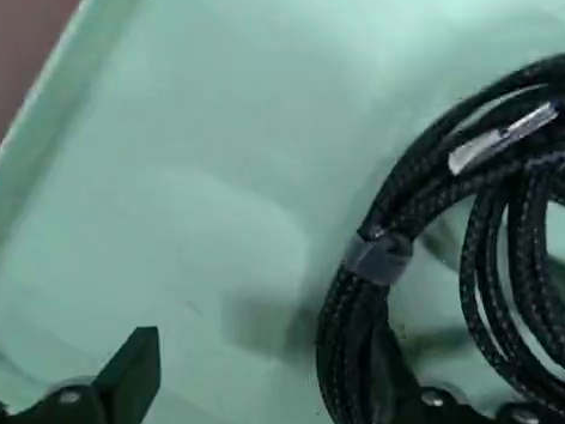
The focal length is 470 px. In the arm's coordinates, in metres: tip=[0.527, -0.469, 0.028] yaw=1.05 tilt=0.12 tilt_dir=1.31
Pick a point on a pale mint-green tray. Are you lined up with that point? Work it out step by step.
Pale mint-green tray: at (170, 175)
Where the gripper would land: (264, 316)
Offset right in the picture ≈ -0.034 m
Offset up in the picture ≈ 0.055 m
Picture right, in the arm's axes = (cos(yaw), sin(yaw)) = (cos(1.05), sin(1.05)) = (0.498, 0.867)
Picture up, in the arm's axes = (-sin(yaw), cos(yaw)) = (-0.867, 0.498)
Move = offset right * picture right + offset up * picture up = -0.034 * (0.498, 0.867) + 0.055 * (-0.867, 0.498) = (-0.065, -0.002) m
Target = tip + move = (0.527, -0.469) + (-0.065, -0.002) = (0.462, -0.471) m
Length of the move = sqrt((-0.065)^2 + (-0.002)^2) = 0.065 m
Lined up (within 0.02 m)? 0.065 >= 0.02, so no
